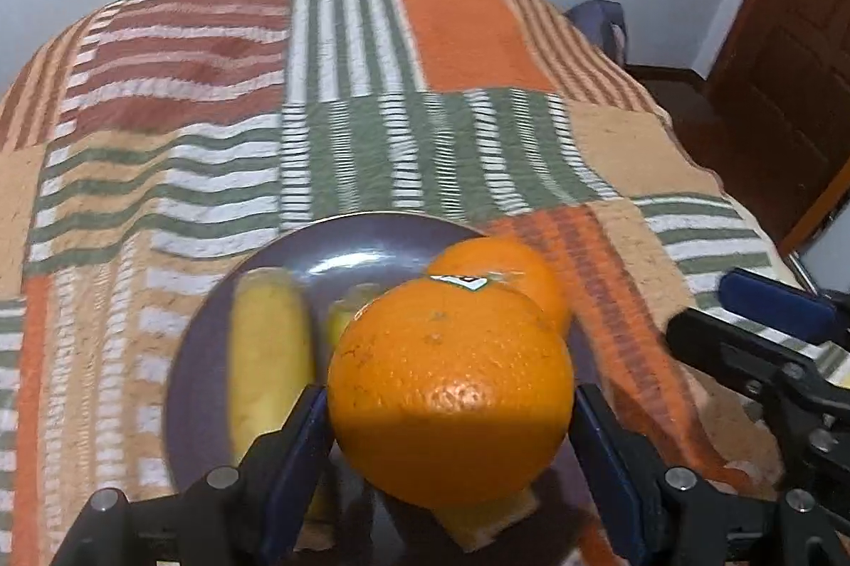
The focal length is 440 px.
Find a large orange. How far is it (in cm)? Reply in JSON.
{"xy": [450, 383], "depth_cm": 9.3}
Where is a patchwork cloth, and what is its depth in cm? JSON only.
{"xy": [186, 126], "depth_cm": 25.0}
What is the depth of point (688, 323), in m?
0.12
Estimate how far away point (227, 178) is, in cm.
24.1
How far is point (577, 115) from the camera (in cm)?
34.0
